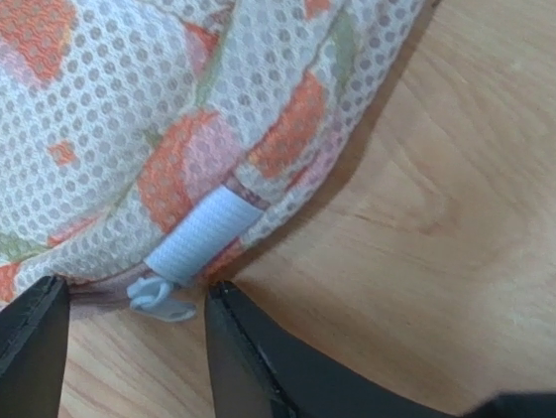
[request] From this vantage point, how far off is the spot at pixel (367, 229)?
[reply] about 5.8 inches
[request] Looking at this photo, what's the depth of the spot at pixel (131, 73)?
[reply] about 4.9 inches
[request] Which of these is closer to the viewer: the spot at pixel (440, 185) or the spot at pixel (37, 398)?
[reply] the spot at pixel (37, 398)
